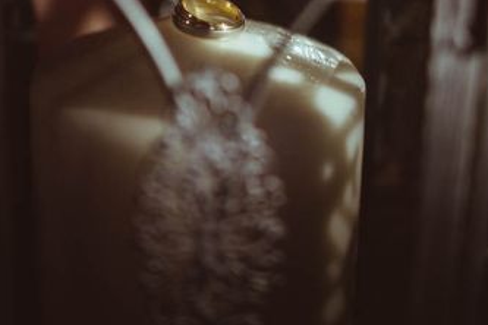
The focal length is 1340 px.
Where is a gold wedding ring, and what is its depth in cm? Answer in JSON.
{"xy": [207, 15], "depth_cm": 39.8}
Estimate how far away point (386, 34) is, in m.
0.473
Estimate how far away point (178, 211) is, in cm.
36.4
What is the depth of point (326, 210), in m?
0.382
